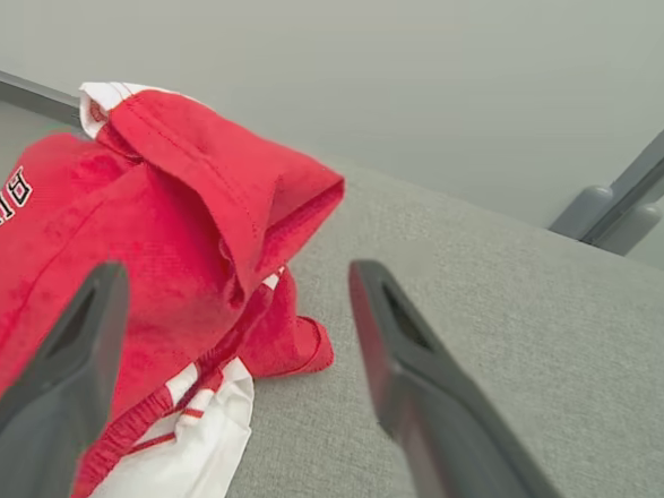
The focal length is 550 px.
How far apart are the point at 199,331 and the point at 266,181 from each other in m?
0.06

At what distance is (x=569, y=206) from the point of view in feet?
2.75

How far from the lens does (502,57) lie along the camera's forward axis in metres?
0.70

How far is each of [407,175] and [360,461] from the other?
60.4cm

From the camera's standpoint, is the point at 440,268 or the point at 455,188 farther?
the point at 455,188

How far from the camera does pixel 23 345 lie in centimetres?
18.1

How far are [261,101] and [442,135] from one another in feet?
0.85

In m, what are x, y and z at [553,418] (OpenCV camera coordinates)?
(0.130, 0.101, 0.351)

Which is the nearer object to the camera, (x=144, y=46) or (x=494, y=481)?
(x=494, y=481)

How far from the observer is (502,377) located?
0.36m

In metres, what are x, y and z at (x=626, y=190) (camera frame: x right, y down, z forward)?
(0.396, -0.080, 0.809)

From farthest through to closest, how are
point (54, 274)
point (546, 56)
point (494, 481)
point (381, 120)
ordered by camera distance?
1. point (381, 120)
2. point (546, 56)
3. point (54, 274)
4. point (494, 481)

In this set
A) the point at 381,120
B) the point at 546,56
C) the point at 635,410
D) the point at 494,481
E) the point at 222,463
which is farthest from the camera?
the point at 381,120

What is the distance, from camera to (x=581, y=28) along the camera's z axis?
66.7cm

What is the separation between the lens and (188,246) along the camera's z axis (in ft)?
0.67

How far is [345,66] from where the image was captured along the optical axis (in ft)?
2.43

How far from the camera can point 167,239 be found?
20.3 centimetres

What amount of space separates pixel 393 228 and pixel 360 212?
27mm

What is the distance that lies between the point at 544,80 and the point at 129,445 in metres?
0.67

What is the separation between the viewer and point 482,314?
393 millimetres

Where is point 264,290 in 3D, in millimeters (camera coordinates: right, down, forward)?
(-35, 21, 283)

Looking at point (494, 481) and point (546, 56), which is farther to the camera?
point (546, 56)

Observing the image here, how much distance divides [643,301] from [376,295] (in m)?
0.44
